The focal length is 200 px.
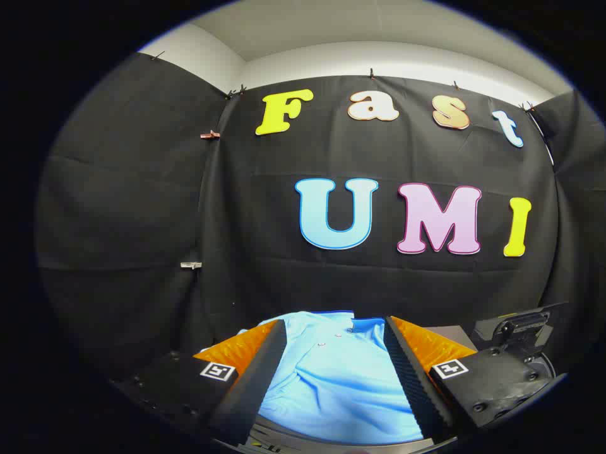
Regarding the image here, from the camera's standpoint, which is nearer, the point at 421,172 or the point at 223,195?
the point at 421,172

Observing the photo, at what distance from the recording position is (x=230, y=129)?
3.307 ft

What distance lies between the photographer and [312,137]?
829 mm

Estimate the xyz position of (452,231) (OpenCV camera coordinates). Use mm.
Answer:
(570, 19, 631)

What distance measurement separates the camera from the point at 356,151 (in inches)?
30.00

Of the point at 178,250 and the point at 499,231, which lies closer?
the point at 499,231

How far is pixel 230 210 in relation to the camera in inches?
37.86

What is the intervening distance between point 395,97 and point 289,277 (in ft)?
3.533

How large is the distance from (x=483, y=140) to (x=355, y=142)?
0.613 m

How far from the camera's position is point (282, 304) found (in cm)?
85.7

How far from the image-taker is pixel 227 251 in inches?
37.93

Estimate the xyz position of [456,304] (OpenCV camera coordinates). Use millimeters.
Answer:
(615, 372, 597)

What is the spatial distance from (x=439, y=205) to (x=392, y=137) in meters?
0.380

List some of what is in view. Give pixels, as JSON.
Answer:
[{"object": "light blue shirt", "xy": [338, 378]}]

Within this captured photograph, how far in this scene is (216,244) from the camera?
0.951 meters

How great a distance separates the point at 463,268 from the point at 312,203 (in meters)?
0.692

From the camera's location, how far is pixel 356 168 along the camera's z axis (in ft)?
2.502
